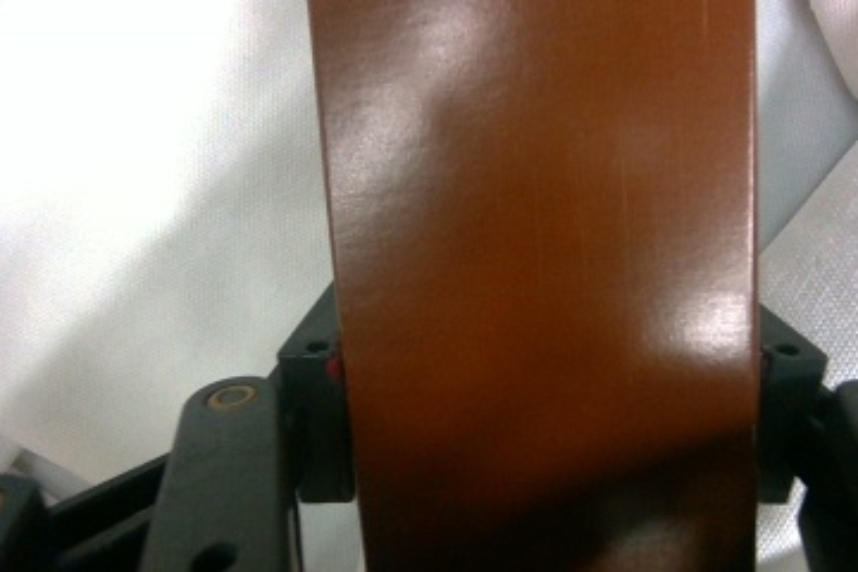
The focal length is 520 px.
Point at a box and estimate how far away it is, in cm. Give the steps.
Location: (546, 275)
Opposite edges: (337, 286), (754, 286)
Size in the image = 754 - 337 = 417 px
Actual size ~ 5.5 cm
Depth = focal length * actual size / size in the image = 520 * 5.5 / 417 = 6.9 cm
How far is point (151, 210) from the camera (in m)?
0.122
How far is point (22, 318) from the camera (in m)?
0.123
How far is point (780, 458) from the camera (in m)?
0.076
